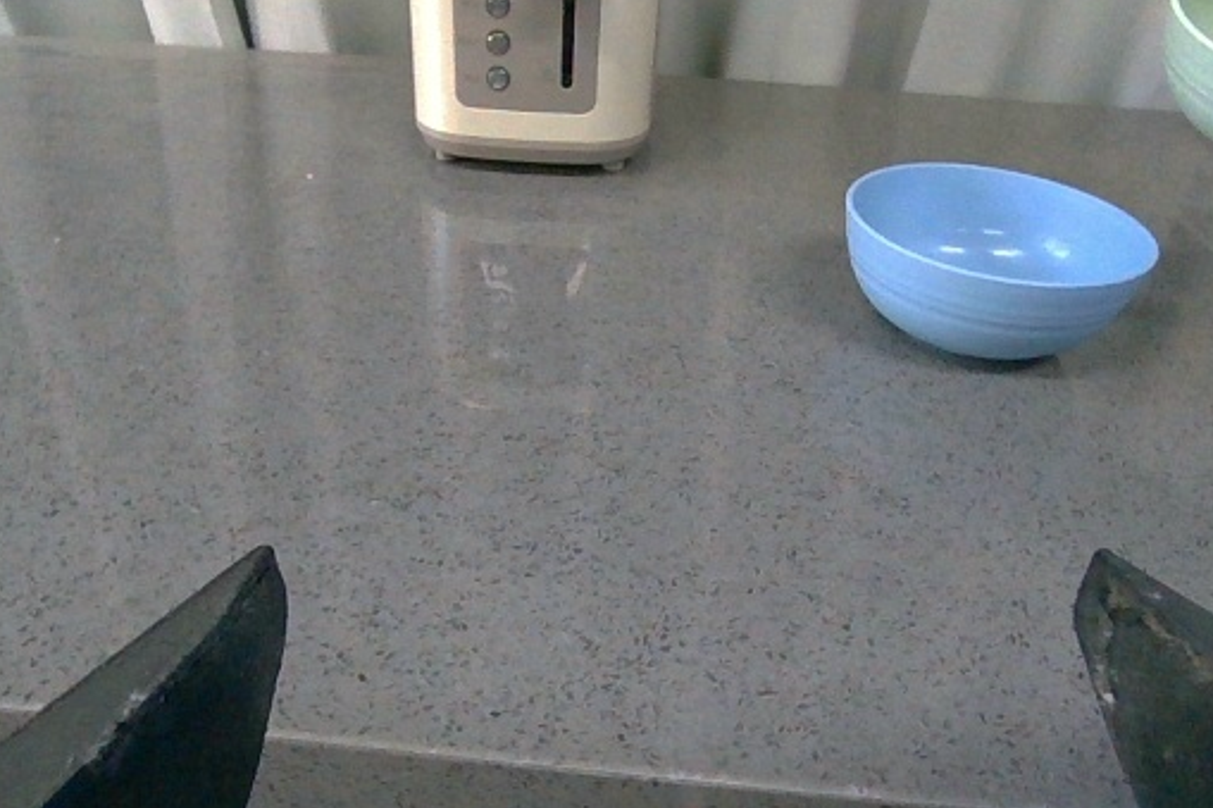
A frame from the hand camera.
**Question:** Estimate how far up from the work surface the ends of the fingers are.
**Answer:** 143 mm.

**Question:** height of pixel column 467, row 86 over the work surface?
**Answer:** 62 mm.

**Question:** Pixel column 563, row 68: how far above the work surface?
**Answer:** 75 mm.

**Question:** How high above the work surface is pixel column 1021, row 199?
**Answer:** 47 mm.

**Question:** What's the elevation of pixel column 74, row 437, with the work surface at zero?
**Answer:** 0 mm.

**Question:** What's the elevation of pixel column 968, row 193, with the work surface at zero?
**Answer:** 46 mm.

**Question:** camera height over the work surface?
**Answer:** 215 mm.

